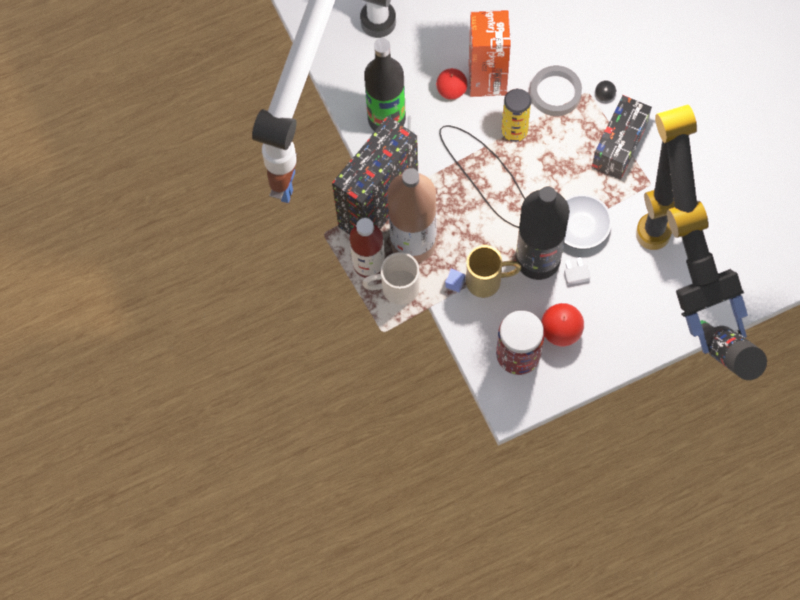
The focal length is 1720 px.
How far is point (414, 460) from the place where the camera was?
4.079 metres

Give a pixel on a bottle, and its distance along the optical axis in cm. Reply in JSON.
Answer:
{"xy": [367, 248], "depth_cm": 315.1}

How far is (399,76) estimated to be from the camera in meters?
3.206

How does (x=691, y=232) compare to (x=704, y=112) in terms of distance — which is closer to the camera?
(x=691, y=232)

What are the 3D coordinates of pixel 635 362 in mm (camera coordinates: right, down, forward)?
(441, 117, 3216)

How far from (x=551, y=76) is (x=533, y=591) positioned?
1.245 metres

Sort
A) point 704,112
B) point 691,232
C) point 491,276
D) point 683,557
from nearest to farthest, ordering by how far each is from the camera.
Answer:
point 691,232 < point 491,276 < point 704,112 < point 683,557

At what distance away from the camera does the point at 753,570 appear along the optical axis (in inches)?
156.39

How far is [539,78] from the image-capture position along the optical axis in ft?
11.133

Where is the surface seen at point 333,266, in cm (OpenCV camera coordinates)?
(-16.5, -8.3, 425.1)

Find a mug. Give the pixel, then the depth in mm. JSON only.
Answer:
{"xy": [397, 278], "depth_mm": 3278}

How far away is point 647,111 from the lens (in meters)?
3.309

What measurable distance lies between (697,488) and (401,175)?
136.5 cm

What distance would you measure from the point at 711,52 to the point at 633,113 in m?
0.253

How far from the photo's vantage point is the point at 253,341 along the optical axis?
13.744ft

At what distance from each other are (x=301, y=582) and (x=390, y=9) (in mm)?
1368

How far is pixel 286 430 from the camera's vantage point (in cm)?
411.1

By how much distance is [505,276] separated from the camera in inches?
127.94

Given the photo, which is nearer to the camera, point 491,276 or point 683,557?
point 491,276
